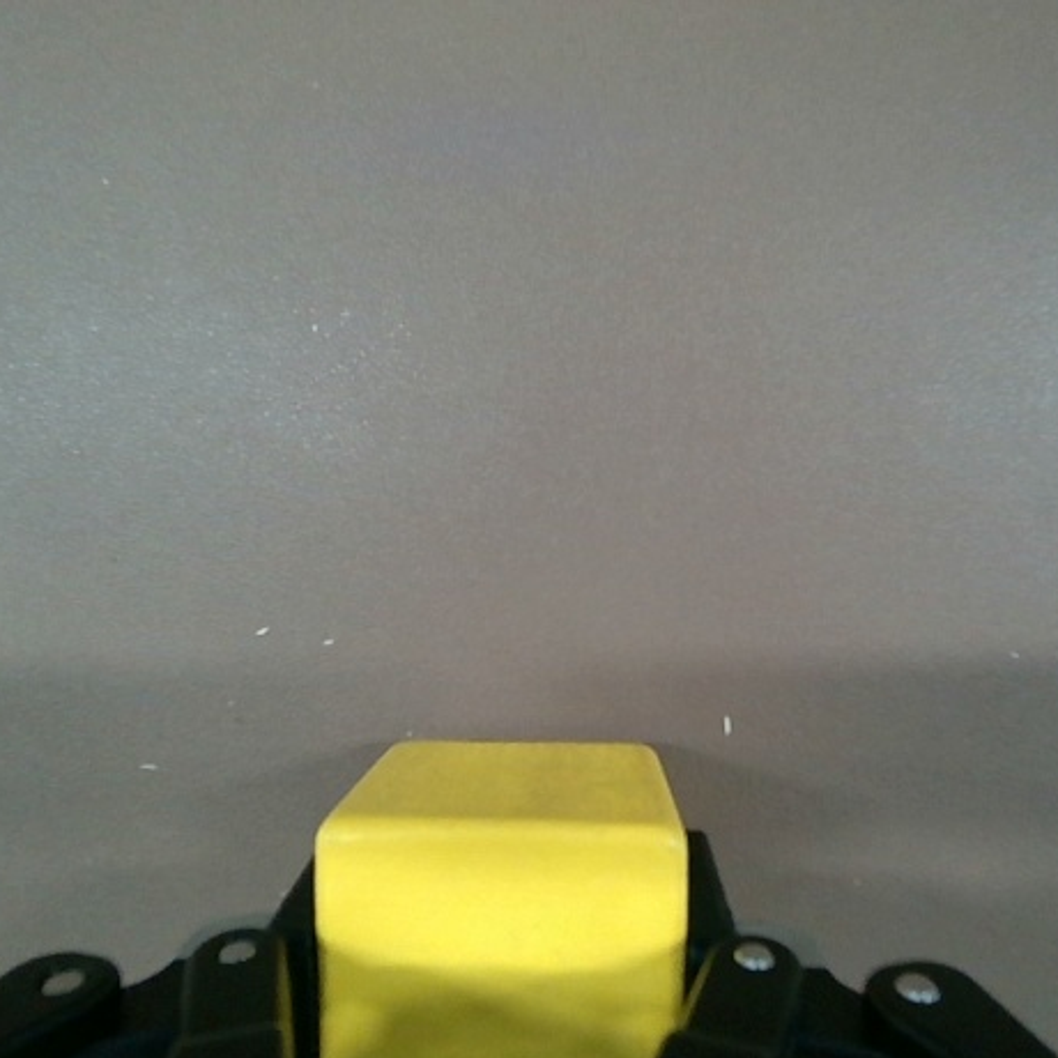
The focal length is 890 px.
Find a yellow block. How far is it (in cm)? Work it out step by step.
Position in the image: (502, 886)
Edges: (318, 923), (684, 923)
Size in pixels = 684 − 318 = 366 px
Physical size ≈ 4.9 cm
Depth = focal length × physical size / size in pixels = 890 × 4.9 / 366 = 11.9 cm
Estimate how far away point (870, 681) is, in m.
0.166
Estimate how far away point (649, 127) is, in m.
0.165
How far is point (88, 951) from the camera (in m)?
0.174
